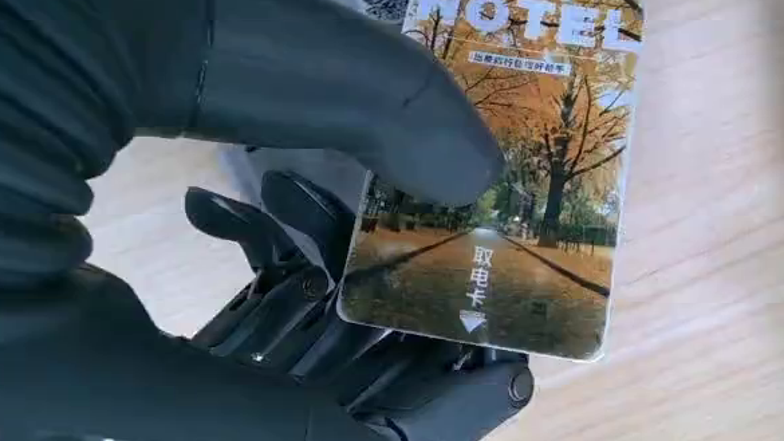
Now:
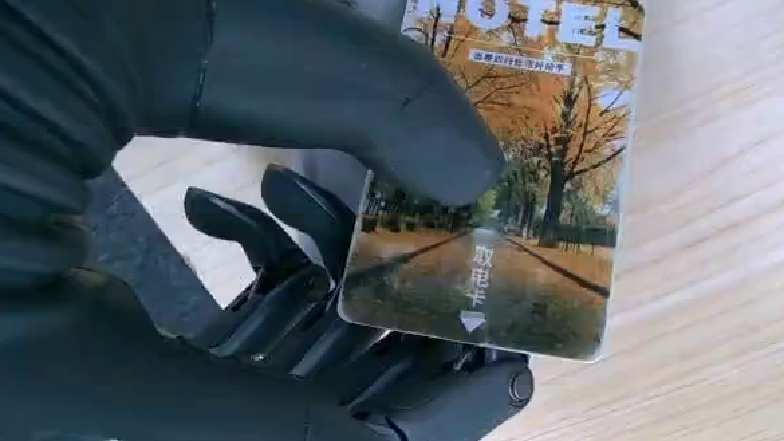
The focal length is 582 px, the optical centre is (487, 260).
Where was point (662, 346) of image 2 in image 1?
[507, 438]
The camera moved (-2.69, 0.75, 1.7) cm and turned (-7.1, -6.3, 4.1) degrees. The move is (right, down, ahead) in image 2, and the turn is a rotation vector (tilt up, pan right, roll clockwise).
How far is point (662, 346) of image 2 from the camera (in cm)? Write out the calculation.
Match in image 1: (507, 438)
Lens distortion: small
Without the rotation = (507, 438) rotated by (7.1, 6.3, -4.1) degrees = (580, 359)
Disparity in x = 580 − 662 = -82 px
Pixels from centre = 580 − 487 = 93 px
Depth = (focal length × move right − pixels from centre × move ahead) / disparity = (582 × (-2.69) − 93 × 1.7) / (-82) = (-1565.58 − 158.1) / (-82) = -1723.68 / (-82) = 21.0 cm
